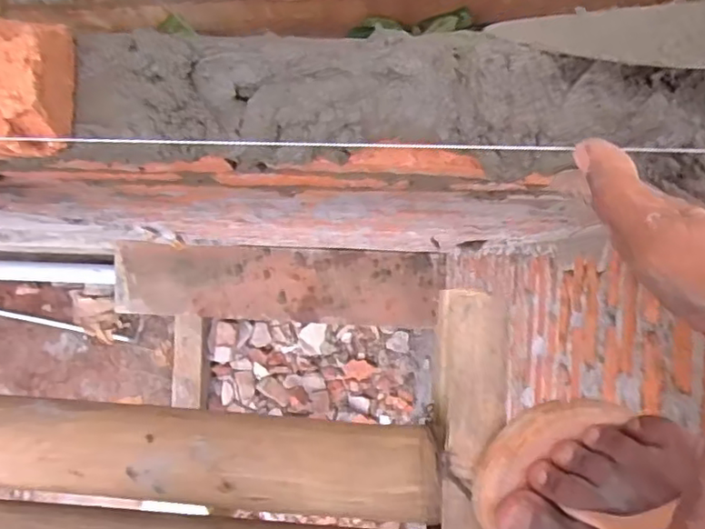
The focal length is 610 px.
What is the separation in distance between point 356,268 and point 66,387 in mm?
1422

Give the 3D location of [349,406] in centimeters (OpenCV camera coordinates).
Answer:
(-1.7, 56.8, 243.1)

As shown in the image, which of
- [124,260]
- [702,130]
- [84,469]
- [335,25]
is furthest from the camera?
[335,25]

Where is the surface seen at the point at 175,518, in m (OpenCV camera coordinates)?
(-0.126, 0.181, 0.424)

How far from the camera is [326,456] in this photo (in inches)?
16.24

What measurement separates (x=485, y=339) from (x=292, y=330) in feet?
6.86

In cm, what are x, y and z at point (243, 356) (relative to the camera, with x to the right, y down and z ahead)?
(-45.0, 37.8, 244.8)

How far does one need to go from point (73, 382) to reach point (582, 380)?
236.8 centimetres

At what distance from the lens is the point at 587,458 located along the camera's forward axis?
1.236 ft

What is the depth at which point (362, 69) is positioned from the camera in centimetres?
34.7

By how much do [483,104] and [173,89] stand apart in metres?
0.18

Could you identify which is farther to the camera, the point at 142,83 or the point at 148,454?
the point at 148,454

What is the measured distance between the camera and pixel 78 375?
2645 mm

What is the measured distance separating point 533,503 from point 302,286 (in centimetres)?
198.8

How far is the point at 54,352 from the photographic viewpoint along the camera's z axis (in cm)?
263.6

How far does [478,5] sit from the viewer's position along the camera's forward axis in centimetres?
267.7

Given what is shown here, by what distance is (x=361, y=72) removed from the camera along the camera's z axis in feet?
1.14

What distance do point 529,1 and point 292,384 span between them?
1875mm

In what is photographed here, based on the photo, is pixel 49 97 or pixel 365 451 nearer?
pixel 49 97

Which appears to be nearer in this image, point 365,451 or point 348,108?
point 348,108

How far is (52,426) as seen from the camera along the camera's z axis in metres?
0.40

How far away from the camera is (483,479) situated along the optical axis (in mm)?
375

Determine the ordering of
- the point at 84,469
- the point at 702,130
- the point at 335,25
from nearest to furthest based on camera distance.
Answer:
the point at 702,130
the point at 84,469
the point at 335,25
